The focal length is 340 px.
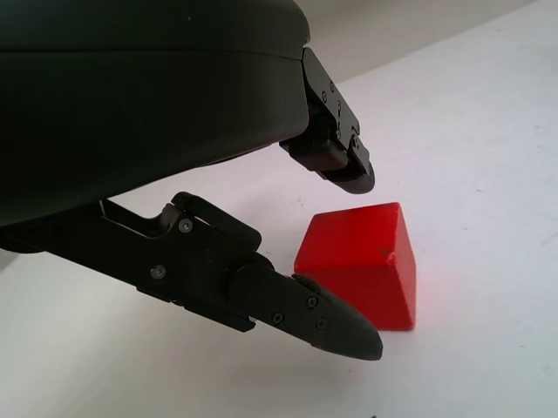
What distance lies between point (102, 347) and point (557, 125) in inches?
14.78

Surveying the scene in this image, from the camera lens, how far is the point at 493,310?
167 millimetres

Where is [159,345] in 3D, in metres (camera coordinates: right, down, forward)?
(-0.086, 0.101, 0.245)

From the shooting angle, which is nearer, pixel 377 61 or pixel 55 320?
pixel 55 320

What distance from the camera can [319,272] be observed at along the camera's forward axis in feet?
0.537

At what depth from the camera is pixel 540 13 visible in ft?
1.232

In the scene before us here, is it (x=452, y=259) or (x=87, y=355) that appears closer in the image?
(x=452, y=259)

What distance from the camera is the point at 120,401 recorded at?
222 mm

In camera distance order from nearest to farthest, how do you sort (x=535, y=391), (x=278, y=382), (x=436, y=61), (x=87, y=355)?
1. (x=535, y=391)
2. (x=278, y=382)
3. (x=87, y=355)
4. (x=436, y=61)

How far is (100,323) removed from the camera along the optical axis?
0.960 ft

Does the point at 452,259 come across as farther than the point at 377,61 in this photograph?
No

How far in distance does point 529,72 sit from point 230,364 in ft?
1.114

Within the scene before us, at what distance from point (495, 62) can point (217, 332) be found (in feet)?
1.182

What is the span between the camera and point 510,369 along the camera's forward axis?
14.7 centimetres

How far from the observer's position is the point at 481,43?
0.383 meters

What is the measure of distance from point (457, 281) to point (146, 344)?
8.48 inches

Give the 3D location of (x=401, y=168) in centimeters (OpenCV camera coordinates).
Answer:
(10.0, -3.1, 27.8)

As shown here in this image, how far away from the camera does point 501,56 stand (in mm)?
340

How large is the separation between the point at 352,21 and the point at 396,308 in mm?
515

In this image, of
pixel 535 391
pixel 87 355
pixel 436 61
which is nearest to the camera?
pixel 535 391

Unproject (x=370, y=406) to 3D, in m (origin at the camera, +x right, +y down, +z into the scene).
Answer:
(0.043, 0.094, 0.160)

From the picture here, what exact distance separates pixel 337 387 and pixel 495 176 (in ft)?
0.558

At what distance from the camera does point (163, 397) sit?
21.0cm
